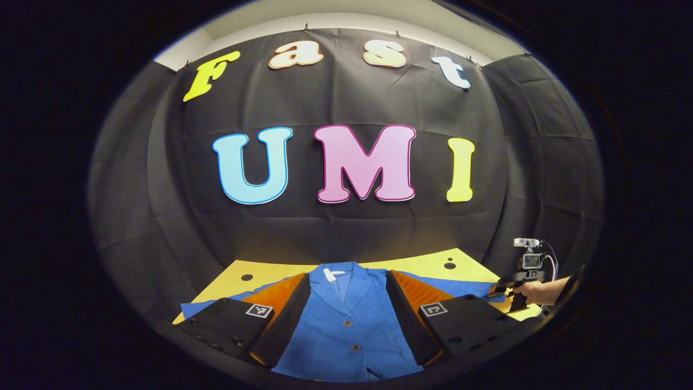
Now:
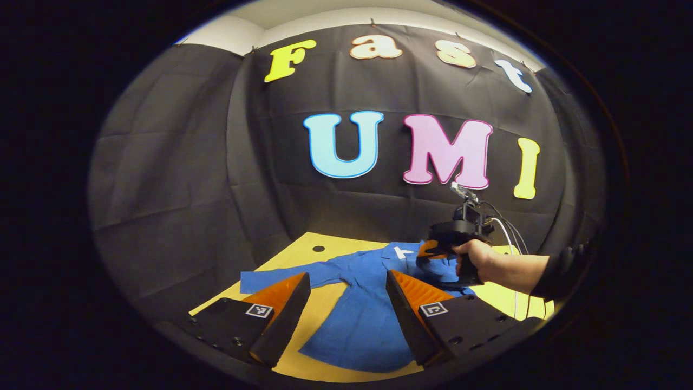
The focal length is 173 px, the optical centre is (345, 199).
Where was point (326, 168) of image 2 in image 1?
[237, 194]
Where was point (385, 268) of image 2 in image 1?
[315, 292]
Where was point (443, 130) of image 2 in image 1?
[358, 140]
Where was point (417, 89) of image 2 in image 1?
[331, 97]
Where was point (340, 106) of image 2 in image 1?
[248, 124]
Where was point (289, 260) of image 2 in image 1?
[220, 291]
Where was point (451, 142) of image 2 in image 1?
[368, 152]
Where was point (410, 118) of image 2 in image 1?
[321, 131]
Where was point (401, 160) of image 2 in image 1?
[315, 178]
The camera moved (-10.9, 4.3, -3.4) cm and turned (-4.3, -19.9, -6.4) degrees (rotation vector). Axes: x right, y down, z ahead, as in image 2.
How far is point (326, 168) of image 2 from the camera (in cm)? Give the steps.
Match in image 1: (237, 194)
Lens distortion: too large to triangulate
Estimated depth ≈ 71.6 cm
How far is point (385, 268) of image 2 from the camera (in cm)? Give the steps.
Match in image 1: (315, 292)
Lens distortion: too large to triangulate
Estimated depth ≈ 58.3 cm
